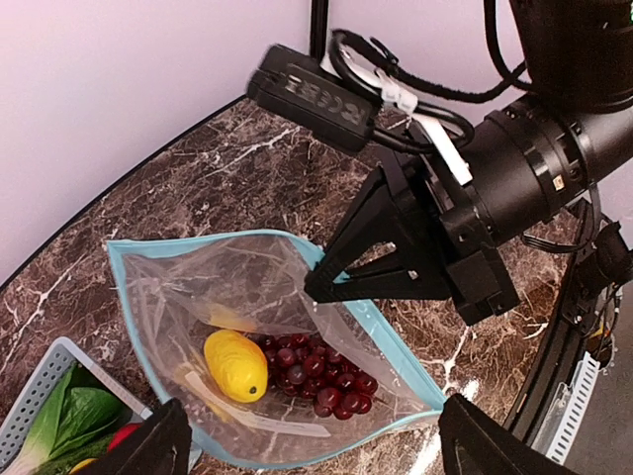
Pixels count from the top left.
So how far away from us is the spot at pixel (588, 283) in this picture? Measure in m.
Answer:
~0.414m
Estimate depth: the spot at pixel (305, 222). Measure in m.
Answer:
~0.502m
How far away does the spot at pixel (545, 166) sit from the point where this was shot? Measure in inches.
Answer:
~4.5in
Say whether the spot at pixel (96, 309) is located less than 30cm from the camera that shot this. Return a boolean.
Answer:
False
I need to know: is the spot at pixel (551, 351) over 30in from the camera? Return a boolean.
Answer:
False
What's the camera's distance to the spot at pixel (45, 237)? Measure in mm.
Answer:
~486mm
